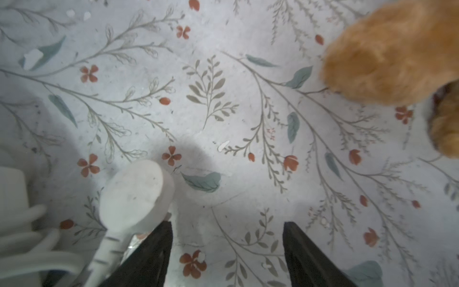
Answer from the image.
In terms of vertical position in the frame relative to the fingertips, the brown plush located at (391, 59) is further up.
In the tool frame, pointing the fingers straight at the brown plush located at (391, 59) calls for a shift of 4 inches right and 3 inches up.
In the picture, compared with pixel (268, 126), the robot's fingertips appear lower.
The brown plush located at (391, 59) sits 5 inches from the gripper's fingertips.
